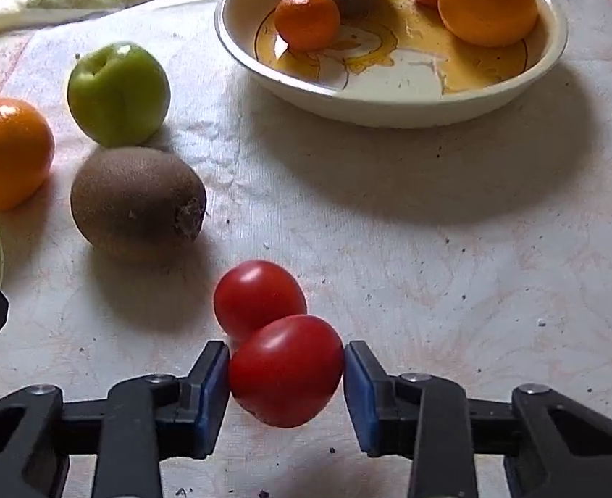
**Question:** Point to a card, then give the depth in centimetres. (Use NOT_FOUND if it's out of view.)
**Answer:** NOT_FOUND

